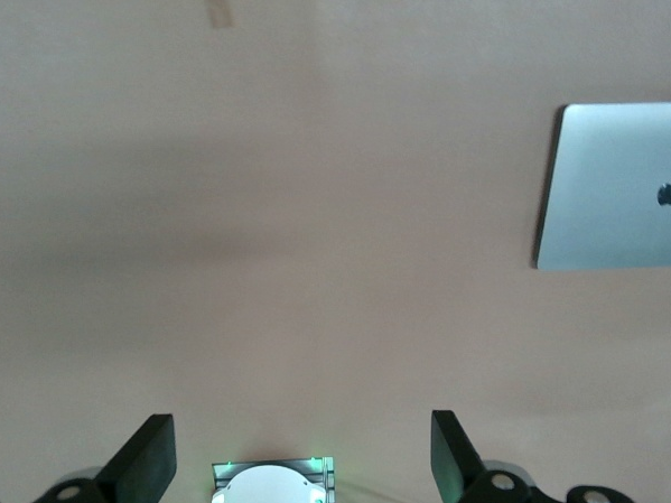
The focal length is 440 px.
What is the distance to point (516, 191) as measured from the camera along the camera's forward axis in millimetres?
541

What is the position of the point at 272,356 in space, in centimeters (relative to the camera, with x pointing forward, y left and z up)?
(61.6, 9.0, -15.0)

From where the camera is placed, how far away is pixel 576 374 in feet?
2.167

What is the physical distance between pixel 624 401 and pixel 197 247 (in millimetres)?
696

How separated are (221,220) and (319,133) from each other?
0.160 meters

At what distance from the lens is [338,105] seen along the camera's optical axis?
0.490m

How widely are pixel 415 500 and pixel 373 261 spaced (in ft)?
1.533

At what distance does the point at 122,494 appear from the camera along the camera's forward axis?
0.113 metres

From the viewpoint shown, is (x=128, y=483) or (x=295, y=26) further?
(x=295, y=26)

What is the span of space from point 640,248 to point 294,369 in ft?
1.644

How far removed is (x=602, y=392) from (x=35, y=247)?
0.838m

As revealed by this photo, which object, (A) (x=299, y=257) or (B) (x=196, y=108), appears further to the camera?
(A) (x=299, y=257)

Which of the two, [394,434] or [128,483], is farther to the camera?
[394,434]

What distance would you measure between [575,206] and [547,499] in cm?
52.2

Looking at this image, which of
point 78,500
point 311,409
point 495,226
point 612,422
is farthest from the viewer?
point 612,422

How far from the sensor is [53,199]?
513mm

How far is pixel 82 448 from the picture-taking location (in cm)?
66.3

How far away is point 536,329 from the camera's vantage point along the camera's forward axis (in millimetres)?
624

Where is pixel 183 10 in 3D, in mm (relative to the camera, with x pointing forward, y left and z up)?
(445, 157, 248)

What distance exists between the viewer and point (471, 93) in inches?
19.41

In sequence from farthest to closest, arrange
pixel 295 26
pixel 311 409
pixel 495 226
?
1. pixel 311 409
2. pixel 495 226
3. pixel 295 26

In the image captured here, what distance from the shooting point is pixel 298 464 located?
2.292ft

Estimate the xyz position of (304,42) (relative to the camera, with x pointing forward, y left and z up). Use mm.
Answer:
(463, 34, 223)
